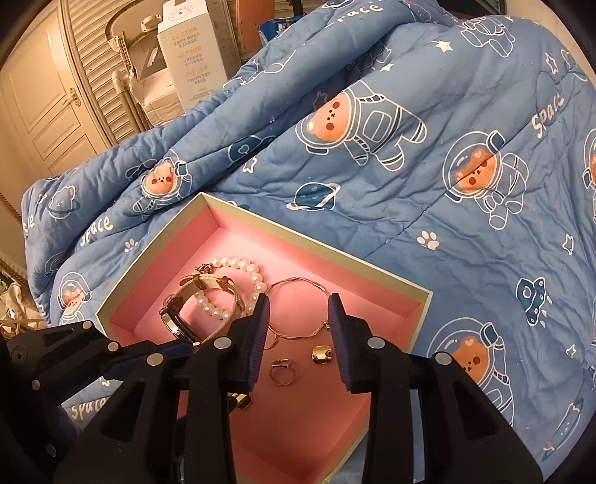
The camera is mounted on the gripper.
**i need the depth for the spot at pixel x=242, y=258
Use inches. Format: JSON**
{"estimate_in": 7.8}

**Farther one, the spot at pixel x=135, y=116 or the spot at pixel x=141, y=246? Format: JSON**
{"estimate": "spot at pixel x=135, y=116"}

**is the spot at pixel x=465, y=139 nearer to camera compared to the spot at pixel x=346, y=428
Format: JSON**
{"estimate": false}

